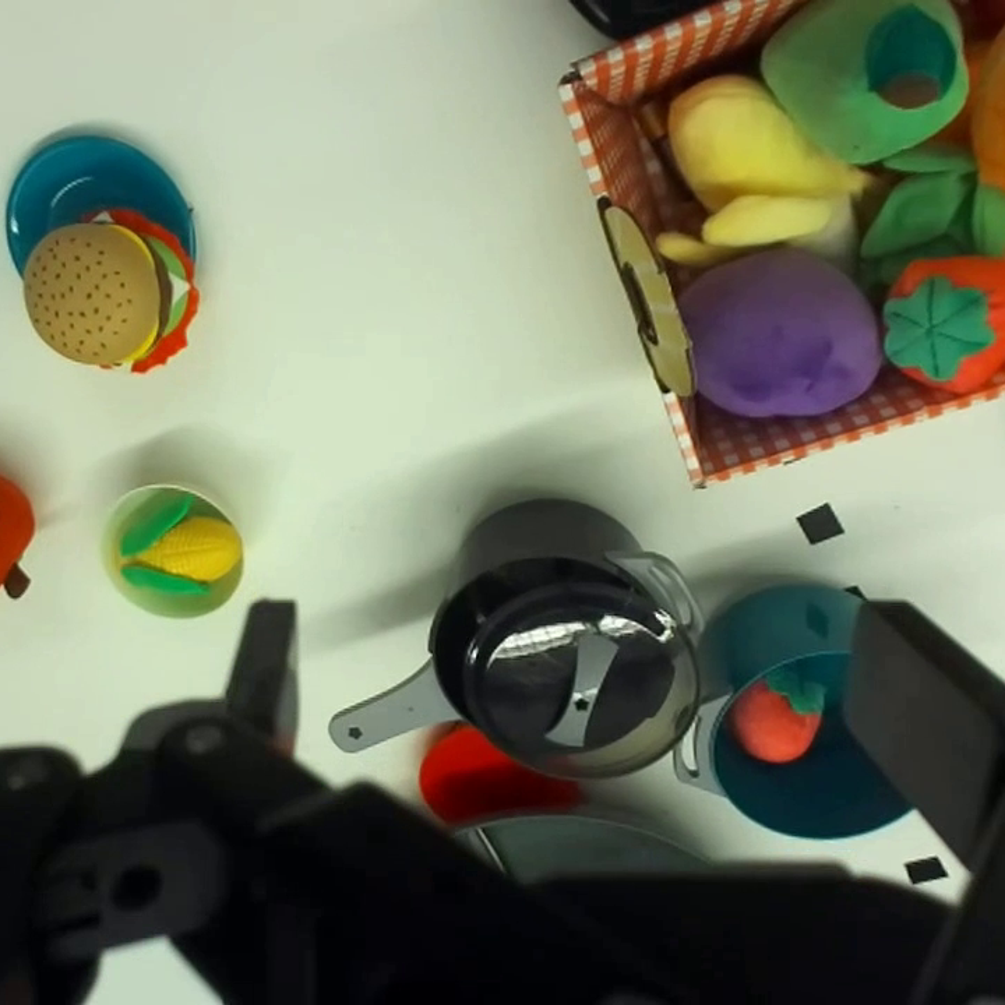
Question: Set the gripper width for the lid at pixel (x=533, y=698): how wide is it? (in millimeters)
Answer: 112

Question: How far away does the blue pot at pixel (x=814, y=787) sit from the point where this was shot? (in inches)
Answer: 21.8

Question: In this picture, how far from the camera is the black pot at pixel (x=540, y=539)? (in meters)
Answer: 0.494

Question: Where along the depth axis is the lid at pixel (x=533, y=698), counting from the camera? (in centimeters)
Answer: 49.6

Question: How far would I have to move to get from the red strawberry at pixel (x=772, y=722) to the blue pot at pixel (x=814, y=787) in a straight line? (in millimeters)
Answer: 50

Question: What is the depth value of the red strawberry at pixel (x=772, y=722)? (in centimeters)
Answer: 53.9

